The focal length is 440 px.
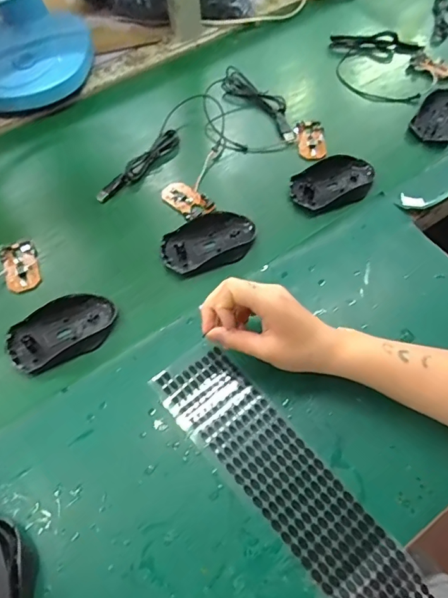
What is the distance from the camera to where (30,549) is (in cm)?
36.4

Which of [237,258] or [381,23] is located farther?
[381,23]

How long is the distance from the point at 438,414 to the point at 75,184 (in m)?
0.74

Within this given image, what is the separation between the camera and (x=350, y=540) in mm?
357

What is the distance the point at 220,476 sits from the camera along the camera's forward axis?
0.39 meters

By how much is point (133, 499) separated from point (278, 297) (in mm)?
220

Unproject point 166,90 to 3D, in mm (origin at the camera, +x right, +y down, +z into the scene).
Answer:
(-104, -381, 846)

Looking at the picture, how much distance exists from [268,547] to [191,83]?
0.78 meters

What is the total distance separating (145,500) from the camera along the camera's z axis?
0.38 metres

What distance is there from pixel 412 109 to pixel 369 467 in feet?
1.75

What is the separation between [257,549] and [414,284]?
0.32 metres

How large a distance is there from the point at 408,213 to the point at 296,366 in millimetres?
268

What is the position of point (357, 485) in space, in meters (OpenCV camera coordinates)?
(0.121, 0.168, 0.380)

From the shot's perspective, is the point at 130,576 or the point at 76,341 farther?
the point at 76,341

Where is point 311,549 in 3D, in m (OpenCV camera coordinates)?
(0.075, 0.213, 0.356)

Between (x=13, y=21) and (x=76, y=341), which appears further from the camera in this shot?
(x=13, y=21)

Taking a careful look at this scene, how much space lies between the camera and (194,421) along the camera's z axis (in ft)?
1.36

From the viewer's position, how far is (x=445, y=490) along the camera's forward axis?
0.37 metres

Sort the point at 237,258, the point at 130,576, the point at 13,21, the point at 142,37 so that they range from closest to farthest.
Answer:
the point at 130,576, the point at 237,258, the point at 13,21, the point at 142,37

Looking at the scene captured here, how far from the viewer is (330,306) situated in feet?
1.58

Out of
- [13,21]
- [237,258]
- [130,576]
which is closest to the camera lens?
[130,576]

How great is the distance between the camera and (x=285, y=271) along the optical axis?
503 millimetres

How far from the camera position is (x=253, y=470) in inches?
15.36
